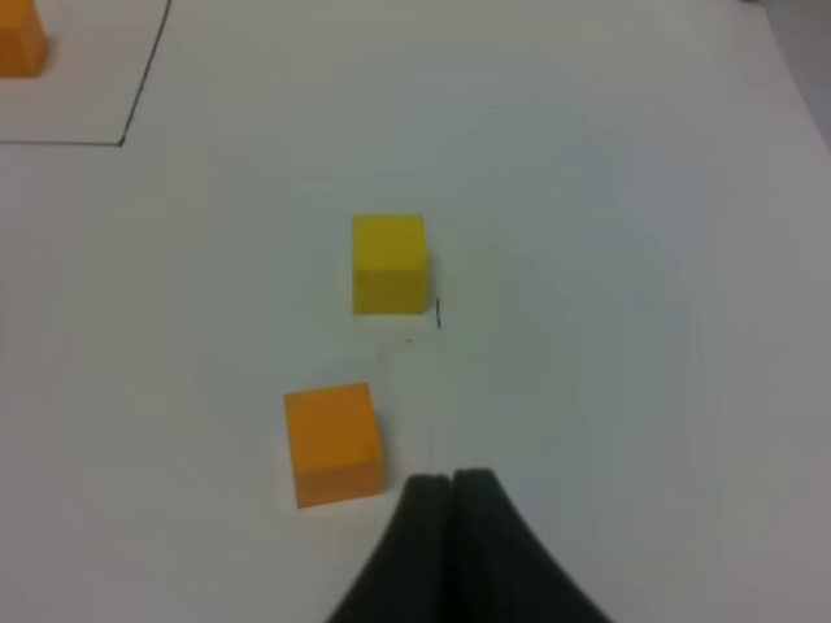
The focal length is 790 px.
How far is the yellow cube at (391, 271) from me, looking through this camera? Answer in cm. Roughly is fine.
~42 centimetres.
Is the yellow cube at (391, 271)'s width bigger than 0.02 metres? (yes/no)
Yes.
